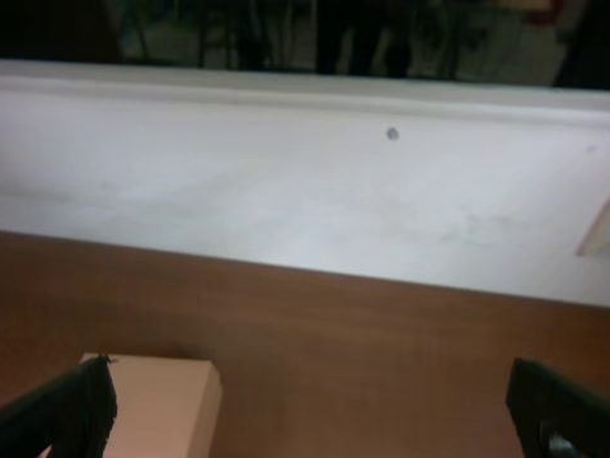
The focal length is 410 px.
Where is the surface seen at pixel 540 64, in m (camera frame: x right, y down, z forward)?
(0.309, -0.216, 0.528)

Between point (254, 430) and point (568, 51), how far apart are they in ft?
2.26

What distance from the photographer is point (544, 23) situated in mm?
496

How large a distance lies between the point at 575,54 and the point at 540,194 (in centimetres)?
20.5

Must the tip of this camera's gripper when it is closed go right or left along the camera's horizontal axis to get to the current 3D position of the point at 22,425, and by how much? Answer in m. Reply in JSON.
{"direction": "left", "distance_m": 0.047}

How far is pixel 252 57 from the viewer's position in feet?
2.00

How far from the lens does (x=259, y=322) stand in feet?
2.56

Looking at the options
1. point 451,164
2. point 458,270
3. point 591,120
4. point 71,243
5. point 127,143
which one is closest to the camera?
point 591,120

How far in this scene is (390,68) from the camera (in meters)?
0.57

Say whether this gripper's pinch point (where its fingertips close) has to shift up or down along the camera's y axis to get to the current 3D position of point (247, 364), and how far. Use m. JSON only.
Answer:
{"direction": "down", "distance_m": 0.201}

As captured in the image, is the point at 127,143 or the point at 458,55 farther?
the point at 127,143

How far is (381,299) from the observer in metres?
0.81

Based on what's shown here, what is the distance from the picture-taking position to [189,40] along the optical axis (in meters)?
0.61

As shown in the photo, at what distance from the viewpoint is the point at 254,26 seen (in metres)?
0.58

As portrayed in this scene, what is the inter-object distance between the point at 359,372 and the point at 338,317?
0.12 metres

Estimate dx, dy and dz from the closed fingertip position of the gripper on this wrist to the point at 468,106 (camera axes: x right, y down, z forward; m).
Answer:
(0.219, -0.201, 0.455)

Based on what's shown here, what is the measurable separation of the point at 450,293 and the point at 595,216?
28.8 centimetres

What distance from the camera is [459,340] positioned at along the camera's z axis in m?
0.74

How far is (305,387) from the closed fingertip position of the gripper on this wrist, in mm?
632

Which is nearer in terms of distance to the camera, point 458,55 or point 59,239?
point 458,55

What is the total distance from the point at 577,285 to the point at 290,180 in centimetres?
56.3

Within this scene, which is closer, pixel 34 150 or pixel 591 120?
pixel 591 120

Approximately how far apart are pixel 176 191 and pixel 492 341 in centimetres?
64.6

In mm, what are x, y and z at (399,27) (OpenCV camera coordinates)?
(125, -265, 536)

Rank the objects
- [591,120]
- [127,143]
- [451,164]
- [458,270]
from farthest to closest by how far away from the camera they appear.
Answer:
[458,270], [127,143], [451,164], [591,120]

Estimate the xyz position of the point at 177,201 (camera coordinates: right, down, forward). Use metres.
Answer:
(-0.247, -0.053, 0.806)

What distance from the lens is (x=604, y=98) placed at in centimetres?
52.7
